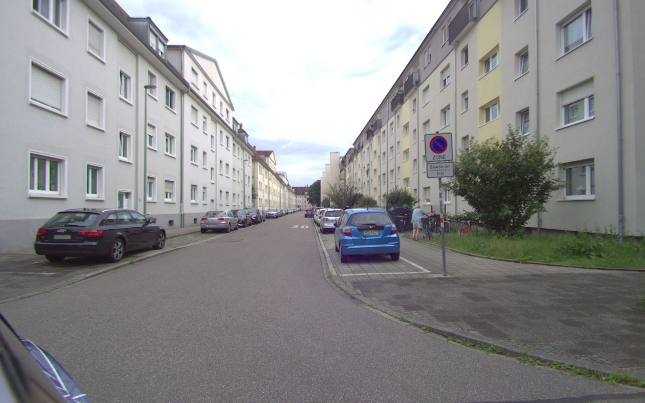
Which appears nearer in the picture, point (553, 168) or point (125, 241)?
point (125, 241)

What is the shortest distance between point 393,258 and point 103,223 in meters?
7.87

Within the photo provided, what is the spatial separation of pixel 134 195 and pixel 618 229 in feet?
69.3

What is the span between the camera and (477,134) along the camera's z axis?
19.5 meters

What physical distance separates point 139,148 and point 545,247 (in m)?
19.1

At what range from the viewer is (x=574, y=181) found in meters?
13.2

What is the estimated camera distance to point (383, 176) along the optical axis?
1769 inches

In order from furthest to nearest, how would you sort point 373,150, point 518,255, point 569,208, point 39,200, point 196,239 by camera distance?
1. point 373,150
2. point 196,239
3. point 569,208
4. point 39,200
5. point 518,255

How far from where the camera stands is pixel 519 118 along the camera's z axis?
16013mm

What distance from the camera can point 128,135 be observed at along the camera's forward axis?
701 inches

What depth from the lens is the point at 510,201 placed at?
11471mm

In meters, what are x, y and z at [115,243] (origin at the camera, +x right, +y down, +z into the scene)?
(-5.45, 1.13, 9.04)

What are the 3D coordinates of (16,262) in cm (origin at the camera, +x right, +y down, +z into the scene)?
(-810, 162, 901)

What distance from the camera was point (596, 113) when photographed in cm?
1226

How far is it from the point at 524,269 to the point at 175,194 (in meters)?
21.8

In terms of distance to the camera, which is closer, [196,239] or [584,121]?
[584,121]

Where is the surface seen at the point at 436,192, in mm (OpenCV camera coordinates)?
(9223, -602, 25886)

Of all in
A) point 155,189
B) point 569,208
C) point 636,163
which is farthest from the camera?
point 155,189

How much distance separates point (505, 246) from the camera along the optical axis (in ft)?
33.4

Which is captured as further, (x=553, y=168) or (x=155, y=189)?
(x=155, y=189)

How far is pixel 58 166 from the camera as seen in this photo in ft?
42.4

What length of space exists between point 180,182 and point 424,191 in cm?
1983

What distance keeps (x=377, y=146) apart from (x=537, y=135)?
3431 cm
